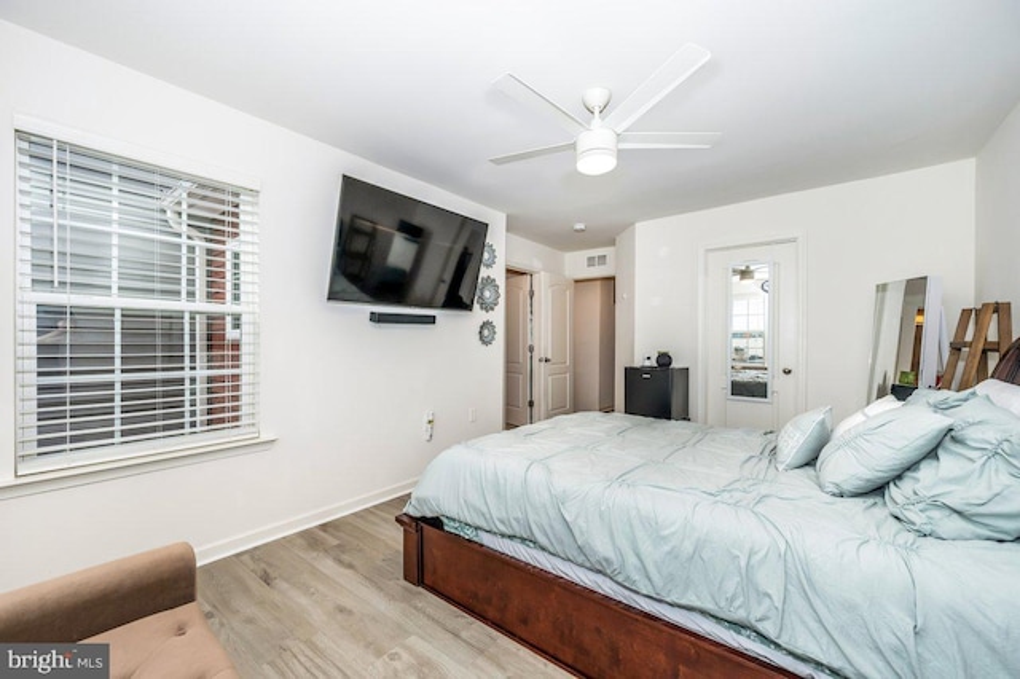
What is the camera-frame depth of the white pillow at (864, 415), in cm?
189.6
